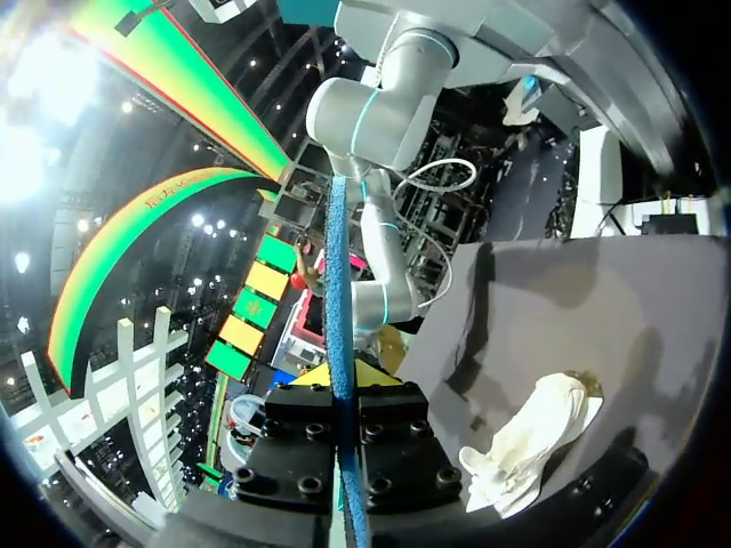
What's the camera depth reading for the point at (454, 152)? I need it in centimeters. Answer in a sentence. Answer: The point at (454, 152) sits 229.2 centimeters from the camera.
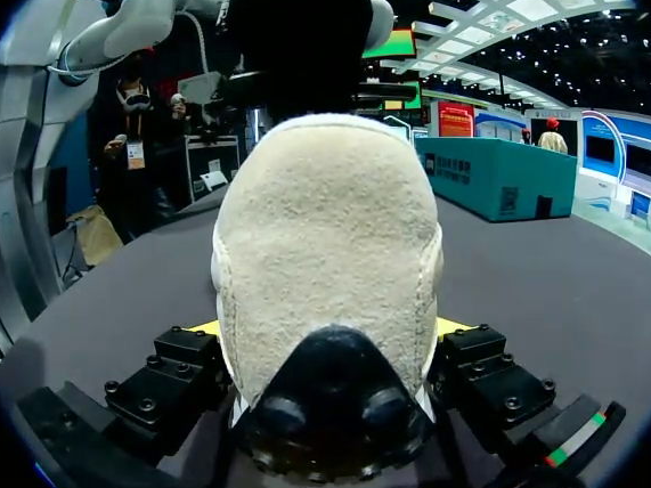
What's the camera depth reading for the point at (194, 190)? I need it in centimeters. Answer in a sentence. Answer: The point at (194, 190) sits 180.7 centimeters from the camera.
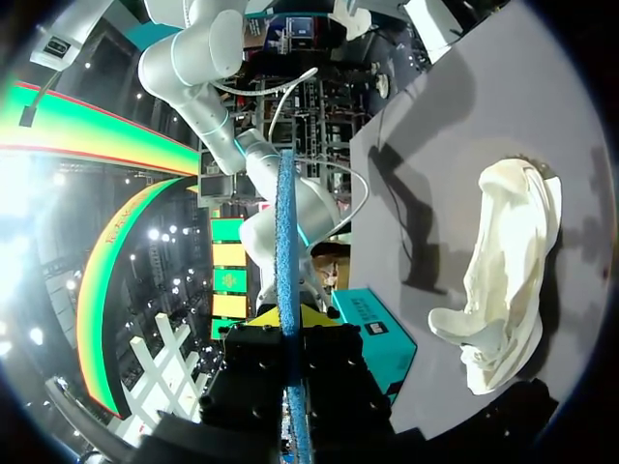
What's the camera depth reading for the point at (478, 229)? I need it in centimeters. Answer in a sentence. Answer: The point at (478, 229) sits 22.9 centimeters from the camera.
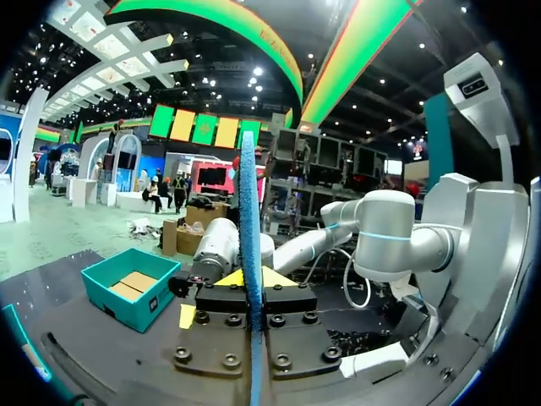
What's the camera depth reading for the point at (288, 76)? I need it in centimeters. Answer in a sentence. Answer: The point at (288, 76) sits 406.0 centimeters from the camera.
